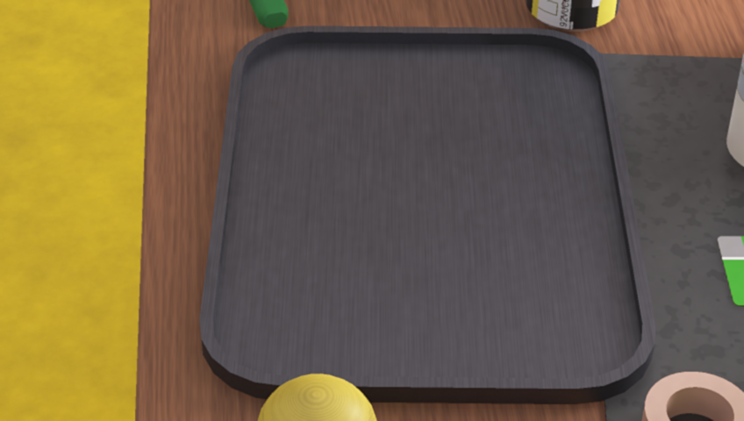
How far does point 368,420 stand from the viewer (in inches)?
27.55

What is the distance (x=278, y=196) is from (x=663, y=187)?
22.0cm

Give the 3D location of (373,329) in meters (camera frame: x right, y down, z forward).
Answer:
(0.001, 0.061, 0.796)

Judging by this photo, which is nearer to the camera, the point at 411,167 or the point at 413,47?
the point at 411,167

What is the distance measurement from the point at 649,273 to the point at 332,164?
0.193 metres

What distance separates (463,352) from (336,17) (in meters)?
0.314

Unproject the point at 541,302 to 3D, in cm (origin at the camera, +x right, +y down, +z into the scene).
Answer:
(8.9, 4.8, 81.2)

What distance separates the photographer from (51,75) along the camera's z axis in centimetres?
197.2

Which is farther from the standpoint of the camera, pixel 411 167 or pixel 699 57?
pixel 699 57

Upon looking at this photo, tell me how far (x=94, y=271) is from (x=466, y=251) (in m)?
0.933

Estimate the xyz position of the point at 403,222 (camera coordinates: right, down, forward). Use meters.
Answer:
(0.017, 0.007, 0.858)

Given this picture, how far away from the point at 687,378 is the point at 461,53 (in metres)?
0.306

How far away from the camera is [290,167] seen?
894 mm

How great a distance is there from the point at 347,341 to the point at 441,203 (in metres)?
0.119

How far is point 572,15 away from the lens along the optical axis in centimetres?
99.2

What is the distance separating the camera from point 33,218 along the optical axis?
5.796 ft

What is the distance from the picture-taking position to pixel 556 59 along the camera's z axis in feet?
3.199

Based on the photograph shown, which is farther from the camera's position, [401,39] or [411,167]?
[401,39]

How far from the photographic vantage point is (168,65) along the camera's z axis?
977 mm

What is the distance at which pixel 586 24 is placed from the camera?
0.997 metres

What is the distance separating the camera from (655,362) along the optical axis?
30.87 inches
